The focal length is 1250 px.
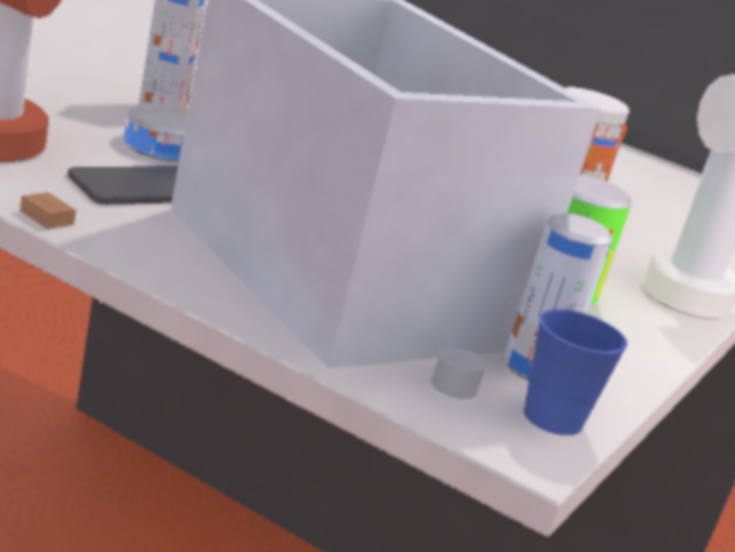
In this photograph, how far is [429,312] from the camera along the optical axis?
1.001m

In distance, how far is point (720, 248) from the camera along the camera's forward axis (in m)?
1.237

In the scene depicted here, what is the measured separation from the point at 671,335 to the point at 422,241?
0.349 m

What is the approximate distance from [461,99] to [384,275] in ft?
0.472

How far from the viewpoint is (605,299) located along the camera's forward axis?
1235 mm

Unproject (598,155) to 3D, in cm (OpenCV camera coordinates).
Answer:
(24.3, -12.6, 132.9)

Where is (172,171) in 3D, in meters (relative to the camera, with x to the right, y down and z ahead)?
(-0.195, -0.105, 1.256)

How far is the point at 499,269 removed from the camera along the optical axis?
3.350ft

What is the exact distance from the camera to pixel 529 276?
1019 millimetres

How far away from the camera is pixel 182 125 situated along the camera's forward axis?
1.306 m

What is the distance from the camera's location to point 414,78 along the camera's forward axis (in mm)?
1174

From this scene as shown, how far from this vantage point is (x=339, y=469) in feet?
7.187

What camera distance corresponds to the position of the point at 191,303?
3.336ft

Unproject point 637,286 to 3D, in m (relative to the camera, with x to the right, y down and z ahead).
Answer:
(0.278, 0.011, 1.289)
